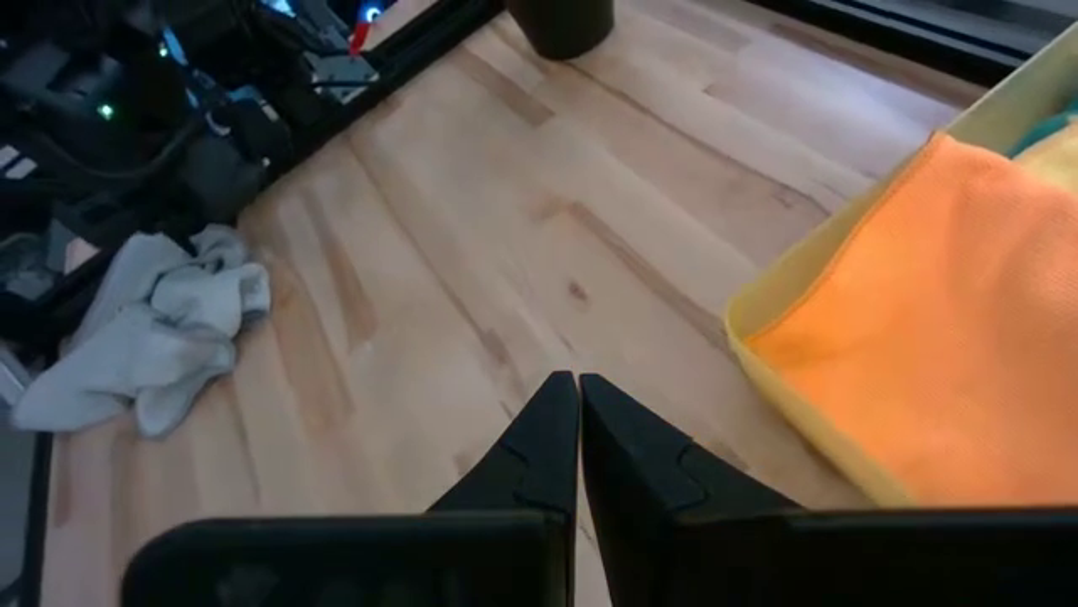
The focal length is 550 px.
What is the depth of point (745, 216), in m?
0.353
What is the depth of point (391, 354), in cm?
40.1
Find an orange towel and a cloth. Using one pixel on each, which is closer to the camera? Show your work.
Orange towel: pixel (922, 344), depth ≈ 25.2 cm
Cloth: pixel (177, 300), depth ≈ 44.4 cm
Depths: 25.2 < 44.4
Answer: orange towel
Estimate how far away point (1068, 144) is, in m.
0.250
